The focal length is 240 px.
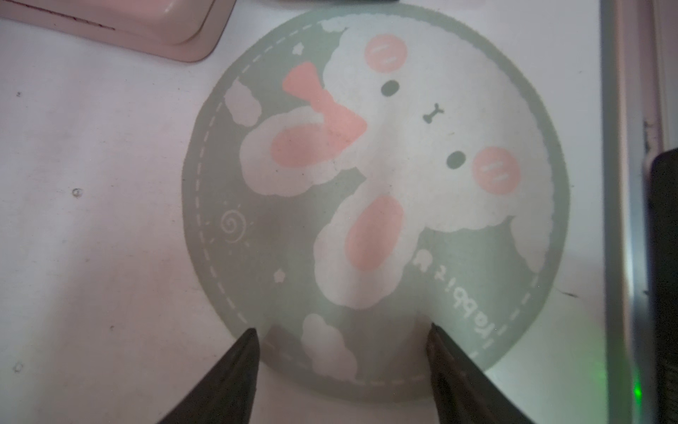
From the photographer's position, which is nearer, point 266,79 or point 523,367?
point 523,367

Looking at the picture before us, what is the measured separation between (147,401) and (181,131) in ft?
0.377

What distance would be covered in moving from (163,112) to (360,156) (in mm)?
105

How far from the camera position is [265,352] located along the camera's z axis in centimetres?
9.9

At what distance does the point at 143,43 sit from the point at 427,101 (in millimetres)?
148

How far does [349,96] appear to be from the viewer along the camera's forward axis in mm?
116

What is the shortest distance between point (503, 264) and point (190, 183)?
0.145m

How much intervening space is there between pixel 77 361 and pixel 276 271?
3.75 inches

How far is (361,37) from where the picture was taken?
0.399 ft

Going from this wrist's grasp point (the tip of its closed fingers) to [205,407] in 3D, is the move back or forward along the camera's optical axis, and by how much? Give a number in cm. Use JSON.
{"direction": "back", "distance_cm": 3.5}

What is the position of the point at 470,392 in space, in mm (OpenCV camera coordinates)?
(35, 47, 64)

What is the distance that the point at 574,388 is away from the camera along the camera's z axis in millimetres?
91

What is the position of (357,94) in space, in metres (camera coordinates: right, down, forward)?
(0.009, -0.052, 0.116)

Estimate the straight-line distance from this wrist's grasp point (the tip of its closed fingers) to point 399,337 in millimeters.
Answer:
24

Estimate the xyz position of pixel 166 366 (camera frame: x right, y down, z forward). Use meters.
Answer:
(-0.075, 0.064, 0.102)

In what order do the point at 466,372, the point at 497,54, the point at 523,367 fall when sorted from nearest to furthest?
the point at 466,372
the point at 523,367
the point at 497,54

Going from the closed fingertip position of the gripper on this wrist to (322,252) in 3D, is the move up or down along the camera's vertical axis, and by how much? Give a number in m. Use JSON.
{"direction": "up", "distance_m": 0.032}

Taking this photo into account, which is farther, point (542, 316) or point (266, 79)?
point (266, 79)

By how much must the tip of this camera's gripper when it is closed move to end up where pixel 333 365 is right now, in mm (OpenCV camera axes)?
(-3, 10, 2)

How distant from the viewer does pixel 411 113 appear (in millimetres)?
113

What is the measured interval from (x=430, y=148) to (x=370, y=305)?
70 mm

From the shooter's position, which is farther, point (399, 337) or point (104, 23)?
point (104, 23)

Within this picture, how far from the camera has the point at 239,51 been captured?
0.126 meters

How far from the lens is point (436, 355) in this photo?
0.276 ft

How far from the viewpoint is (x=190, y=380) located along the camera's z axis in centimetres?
10.0

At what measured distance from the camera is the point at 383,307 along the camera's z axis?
3.91 inches

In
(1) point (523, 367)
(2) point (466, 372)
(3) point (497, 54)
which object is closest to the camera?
(2) point (466, 372)
